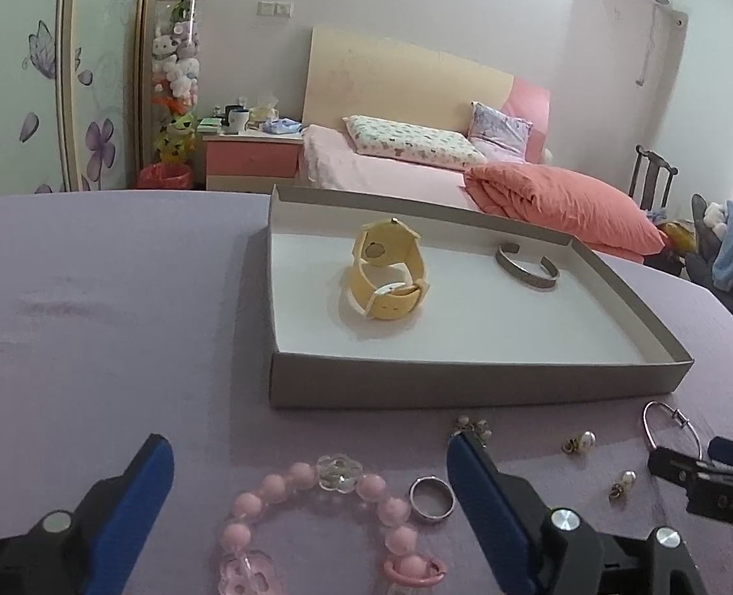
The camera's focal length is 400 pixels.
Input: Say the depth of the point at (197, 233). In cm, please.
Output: The range from the camera to the point at (197, 233) is 30.3 centimeters.
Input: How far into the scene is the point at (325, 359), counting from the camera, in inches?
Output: The range from the camera to the point at (325, 359) is 6.5 inches.
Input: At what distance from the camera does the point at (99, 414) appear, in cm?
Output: The point at (99, 414) sits 14.9 centimeters from the camera.
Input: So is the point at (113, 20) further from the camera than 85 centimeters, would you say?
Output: Yes.
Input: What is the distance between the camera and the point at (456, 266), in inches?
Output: The distance between the lens and the point at (456, 266) is 13.4 inches.
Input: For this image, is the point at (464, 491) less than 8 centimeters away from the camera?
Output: No.
